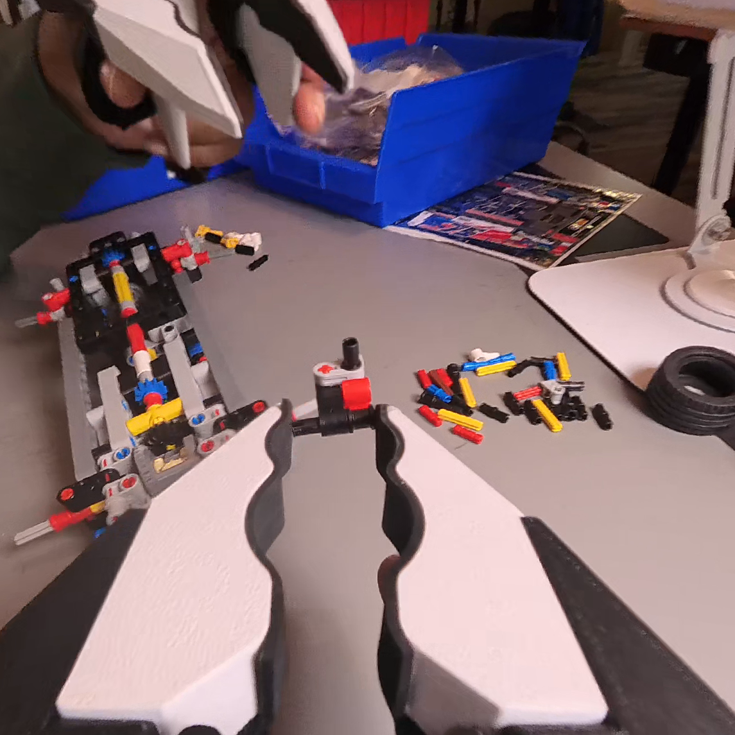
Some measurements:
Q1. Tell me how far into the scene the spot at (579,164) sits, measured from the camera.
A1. 62.6 centimeters

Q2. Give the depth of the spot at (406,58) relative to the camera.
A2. 61.8 centimeters

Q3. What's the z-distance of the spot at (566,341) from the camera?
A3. 33.5 centimeters

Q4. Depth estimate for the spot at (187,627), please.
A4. 6.6 centimeters

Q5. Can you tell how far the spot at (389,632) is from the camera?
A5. 7.9 centimeters

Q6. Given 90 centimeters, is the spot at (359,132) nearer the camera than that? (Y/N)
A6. Y

